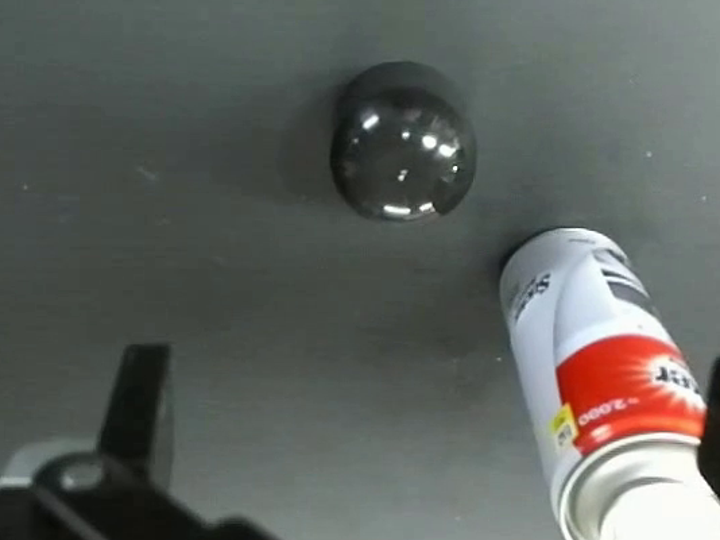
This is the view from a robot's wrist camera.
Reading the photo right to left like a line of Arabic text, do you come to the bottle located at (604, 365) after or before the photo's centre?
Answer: before
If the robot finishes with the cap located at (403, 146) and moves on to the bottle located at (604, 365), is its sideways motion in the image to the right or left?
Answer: right
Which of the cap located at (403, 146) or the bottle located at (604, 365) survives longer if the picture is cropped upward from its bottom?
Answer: the cap
